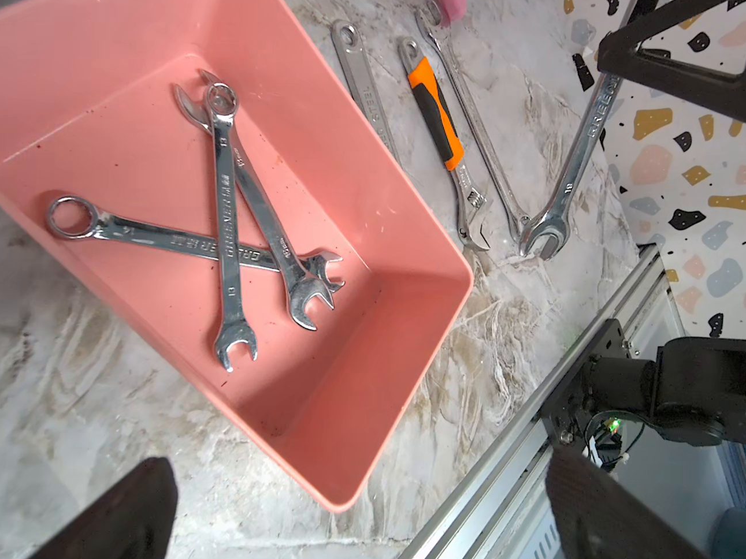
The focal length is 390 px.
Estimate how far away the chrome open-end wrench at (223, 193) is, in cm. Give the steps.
Real span ~ 15.3 cm
Opposite edges: (215, 84), (235, 344)
Span in pixels = sqrt((235 - 215)**2 + (344 - 84)**2) = 261 px
Depth = focal length * real span / span in pixels = 390 * 15.3 / 261 = 22.9 cm
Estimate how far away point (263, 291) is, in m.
0.257
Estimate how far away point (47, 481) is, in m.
0.187
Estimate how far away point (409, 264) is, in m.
0.280
